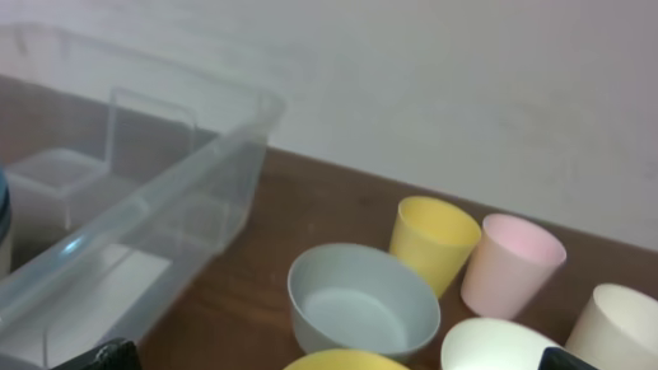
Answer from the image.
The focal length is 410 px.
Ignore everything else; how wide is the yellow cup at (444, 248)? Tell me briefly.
To grasp the yellow cup at (444, 248), the gripper must open about 7 cm.
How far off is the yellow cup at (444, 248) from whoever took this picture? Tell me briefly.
The depth of the yellow cup at (444, 248) is 34 cm.
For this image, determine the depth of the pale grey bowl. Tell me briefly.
In this image, the depth of the pale grey bowl is roughly 37 cm.
